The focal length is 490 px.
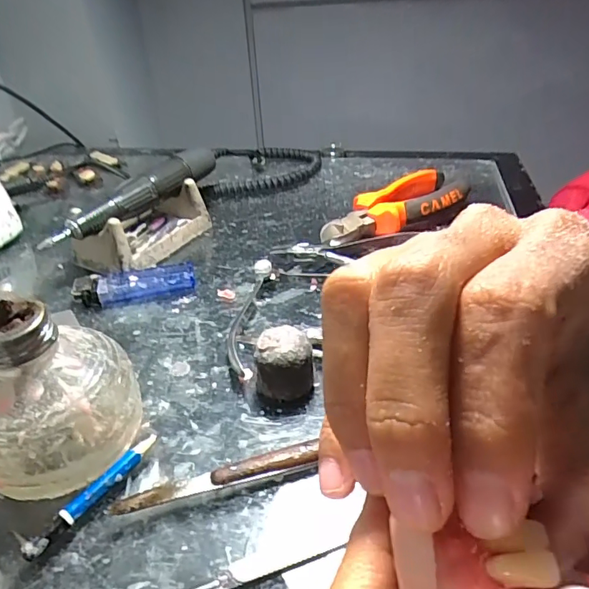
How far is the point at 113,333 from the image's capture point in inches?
12.26

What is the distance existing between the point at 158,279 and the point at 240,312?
6.4 centimetres

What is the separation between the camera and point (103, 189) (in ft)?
1.704

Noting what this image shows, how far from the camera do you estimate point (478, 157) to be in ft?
1.709

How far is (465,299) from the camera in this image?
3.67 inches

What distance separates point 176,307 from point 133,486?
13.5cm

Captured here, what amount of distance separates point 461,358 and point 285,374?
161 millimetres

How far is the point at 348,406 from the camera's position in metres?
0.103

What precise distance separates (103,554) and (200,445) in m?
0.060

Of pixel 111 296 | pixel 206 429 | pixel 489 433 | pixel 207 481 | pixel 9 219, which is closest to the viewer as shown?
pixel 489 433

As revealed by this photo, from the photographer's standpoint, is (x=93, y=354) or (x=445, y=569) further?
(x=93, y=354)

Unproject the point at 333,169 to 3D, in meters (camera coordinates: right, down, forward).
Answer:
(0.041, -0.132, 0.519)

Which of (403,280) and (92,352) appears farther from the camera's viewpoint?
(92,352)

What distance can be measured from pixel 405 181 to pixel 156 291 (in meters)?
0.232

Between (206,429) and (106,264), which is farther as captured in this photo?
(106,264)

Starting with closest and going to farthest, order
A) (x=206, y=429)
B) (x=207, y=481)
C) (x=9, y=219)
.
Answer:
(x=207, y=481)
(x=206, y=429)
(x=9, y=219)

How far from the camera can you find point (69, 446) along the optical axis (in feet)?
0.658

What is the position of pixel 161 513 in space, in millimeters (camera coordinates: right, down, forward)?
(-56, 93, 208)

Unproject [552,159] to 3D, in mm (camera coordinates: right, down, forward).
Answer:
(487, -255, 932)

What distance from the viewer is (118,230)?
344 mm

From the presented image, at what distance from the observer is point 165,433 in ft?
0.796

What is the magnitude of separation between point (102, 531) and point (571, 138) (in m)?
0.986

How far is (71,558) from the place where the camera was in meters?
0.194
